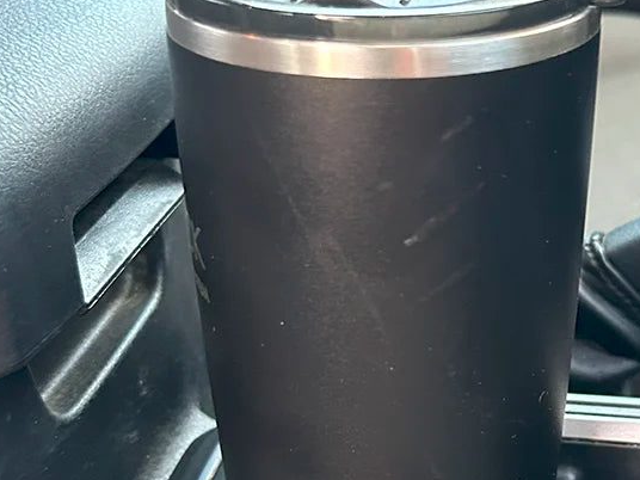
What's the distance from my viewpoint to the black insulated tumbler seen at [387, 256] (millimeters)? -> 384
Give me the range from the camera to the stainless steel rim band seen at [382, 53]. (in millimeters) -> 368
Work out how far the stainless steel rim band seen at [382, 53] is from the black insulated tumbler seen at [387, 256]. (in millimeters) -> 44
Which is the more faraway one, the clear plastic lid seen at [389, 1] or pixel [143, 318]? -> pixel [143, 318]
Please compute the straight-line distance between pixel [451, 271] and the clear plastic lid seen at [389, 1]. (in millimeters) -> 57
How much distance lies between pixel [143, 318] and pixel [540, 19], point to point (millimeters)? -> 185
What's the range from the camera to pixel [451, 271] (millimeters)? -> 388
